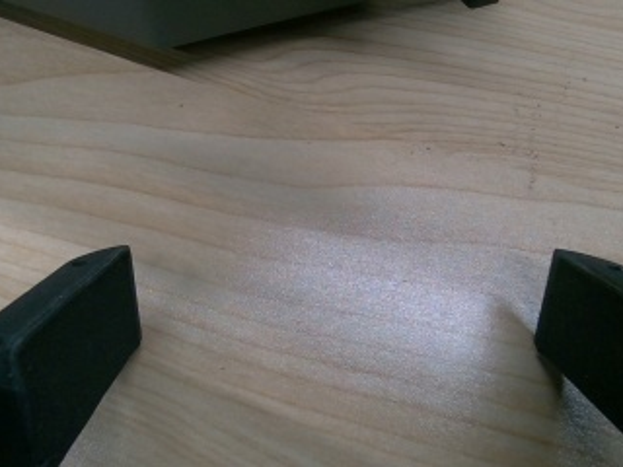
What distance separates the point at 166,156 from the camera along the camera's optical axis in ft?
0.340

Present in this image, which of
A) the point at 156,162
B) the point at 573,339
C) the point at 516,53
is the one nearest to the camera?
the point at 573,339

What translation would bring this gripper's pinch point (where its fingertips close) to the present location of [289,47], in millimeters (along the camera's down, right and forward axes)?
(-61, -12, 10)

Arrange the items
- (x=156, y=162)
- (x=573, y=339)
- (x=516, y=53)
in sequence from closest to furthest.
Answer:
1. (x=573, y=339)
2. (x=156, y=162)
3. (x=516, y=53)

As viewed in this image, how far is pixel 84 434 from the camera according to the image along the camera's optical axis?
0.074 m

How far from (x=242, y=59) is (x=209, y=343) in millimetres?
80

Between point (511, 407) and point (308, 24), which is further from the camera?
point (308, 24)

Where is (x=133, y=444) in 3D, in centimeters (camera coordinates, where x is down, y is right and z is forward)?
(3.8, -3.2, 7.5)

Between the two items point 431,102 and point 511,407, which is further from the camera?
point 431,102

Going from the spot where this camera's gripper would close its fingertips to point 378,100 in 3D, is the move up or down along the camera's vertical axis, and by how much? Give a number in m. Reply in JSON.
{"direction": "up", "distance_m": 0.042}

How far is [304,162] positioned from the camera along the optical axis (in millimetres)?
104

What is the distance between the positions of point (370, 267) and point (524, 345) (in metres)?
0.034

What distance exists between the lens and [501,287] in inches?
3.61

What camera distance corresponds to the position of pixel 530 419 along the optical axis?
0.080 m

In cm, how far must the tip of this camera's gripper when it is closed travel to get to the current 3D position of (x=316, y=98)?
4.3

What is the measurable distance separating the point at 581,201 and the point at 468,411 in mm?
59

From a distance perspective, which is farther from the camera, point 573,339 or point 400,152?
point 400,152

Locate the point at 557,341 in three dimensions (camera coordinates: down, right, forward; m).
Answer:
(0.019, 0.043, 0.074)

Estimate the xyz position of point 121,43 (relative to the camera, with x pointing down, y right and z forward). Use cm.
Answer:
(-5.6, -5.6, 12.2)

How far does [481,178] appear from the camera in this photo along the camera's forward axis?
4.13 inches

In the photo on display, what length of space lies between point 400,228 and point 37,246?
0.265ft

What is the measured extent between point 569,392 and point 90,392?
0.085m

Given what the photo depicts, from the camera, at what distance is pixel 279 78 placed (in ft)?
0.384

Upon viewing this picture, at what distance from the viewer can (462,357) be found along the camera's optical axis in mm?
84

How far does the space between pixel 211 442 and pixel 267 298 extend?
2.9 centimetres

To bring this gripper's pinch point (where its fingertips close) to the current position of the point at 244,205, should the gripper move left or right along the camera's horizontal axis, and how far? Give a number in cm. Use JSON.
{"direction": "left", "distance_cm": 2.1}

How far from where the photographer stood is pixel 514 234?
98 mm
